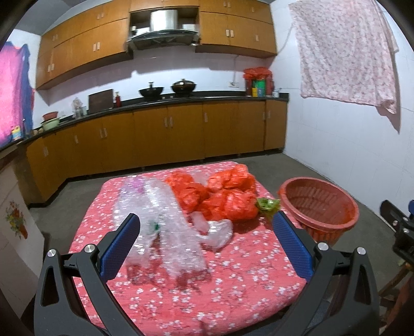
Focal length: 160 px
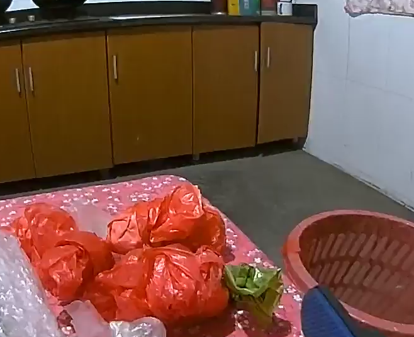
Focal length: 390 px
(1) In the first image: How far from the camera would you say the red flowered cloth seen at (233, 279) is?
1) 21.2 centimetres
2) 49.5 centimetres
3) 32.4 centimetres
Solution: 1
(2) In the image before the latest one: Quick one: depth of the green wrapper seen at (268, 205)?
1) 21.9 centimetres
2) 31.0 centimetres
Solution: 2
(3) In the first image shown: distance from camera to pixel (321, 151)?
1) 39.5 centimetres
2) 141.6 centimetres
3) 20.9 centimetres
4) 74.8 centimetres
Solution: 2
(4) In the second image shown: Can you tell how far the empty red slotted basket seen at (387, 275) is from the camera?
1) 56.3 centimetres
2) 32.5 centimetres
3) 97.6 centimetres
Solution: 1
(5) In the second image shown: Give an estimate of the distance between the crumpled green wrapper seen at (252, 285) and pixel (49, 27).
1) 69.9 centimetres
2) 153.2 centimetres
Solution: 2
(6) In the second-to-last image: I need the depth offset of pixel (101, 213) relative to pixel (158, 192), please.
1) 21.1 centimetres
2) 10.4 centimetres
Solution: 2
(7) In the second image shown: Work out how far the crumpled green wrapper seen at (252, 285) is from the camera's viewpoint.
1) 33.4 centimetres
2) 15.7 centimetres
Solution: 1
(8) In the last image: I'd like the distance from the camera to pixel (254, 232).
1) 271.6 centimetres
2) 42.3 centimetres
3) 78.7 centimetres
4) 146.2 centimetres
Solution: 4
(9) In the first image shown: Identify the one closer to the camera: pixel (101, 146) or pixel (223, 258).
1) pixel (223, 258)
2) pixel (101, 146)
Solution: 1
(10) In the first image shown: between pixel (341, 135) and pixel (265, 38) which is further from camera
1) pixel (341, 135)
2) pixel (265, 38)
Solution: 2
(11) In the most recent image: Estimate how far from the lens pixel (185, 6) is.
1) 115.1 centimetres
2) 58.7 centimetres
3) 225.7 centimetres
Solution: 3
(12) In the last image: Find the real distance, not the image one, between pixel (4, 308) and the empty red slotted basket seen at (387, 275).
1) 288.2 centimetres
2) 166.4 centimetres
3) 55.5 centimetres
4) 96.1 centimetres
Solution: 3
